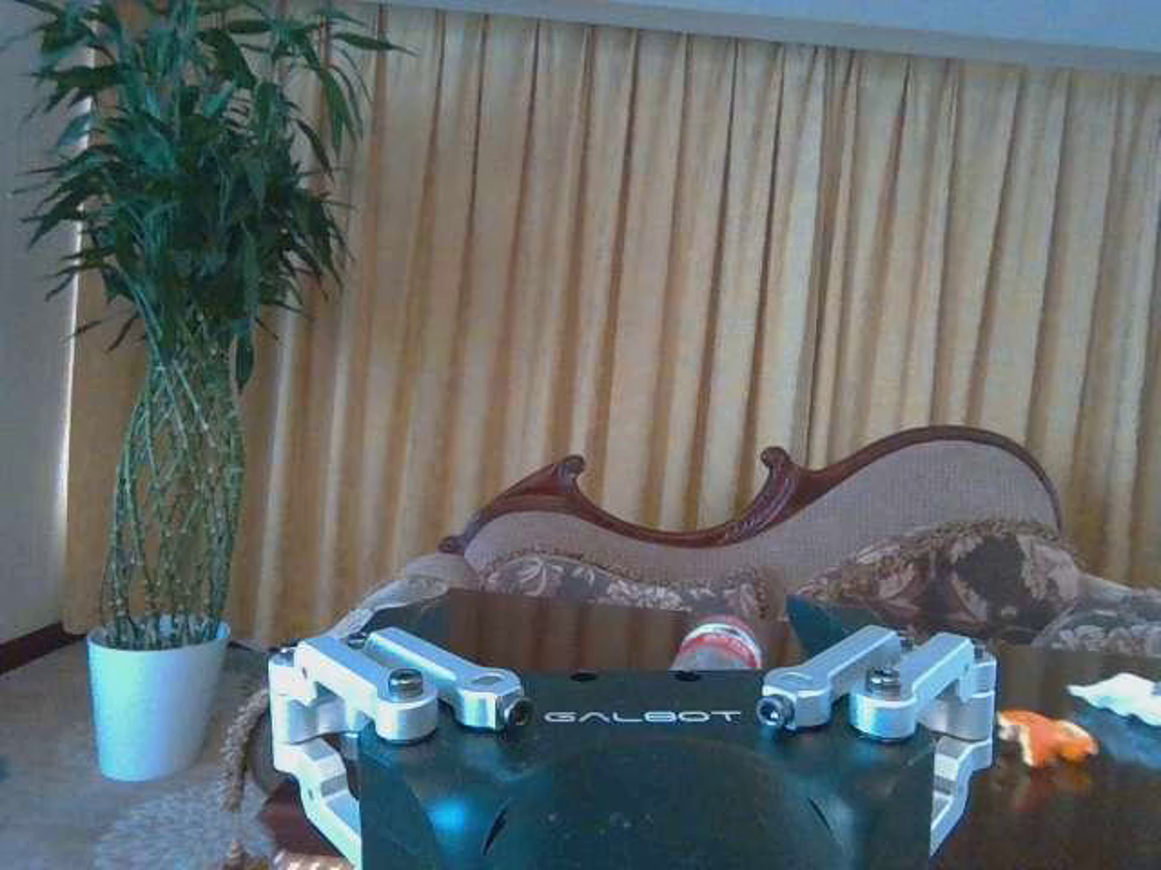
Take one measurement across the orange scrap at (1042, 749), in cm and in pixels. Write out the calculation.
Real span ≈ 3.5 cm
Edges: (1038, 768), (1050, 721)
Span in the image = √((1050 − 1038)² + (768 − 721)²) = 49 px
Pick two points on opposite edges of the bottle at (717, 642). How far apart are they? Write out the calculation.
Real span ≈ 5.7 cm
Edges: (682, 642), (757, 642)
Span in the image = 757 − 682 = 75 px
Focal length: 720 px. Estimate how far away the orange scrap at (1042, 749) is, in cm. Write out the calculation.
Depth = focal length × real span ÷ span in the image = 720 × 3.5 ÷ 49 = 51.4 cm
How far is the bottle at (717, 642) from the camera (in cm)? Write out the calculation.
Depth = focal length × real span ÷ span in the image = 720 × 5.7 ÷ 75 = 54.7 cm
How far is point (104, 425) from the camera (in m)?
2.507
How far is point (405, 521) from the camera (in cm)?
256.6
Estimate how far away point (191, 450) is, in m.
1.932
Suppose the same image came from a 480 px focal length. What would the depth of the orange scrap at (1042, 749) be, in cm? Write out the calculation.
Depth = focal length × real span ÷ span in the image = 480 × 3.5 ÷ 49 = 34.3 cm
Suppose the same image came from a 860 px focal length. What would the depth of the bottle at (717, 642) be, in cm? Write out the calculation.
Depth = focal length × real span ÷ span in the image = 860 × 5.7 ÷ 75 = 65.4 cm
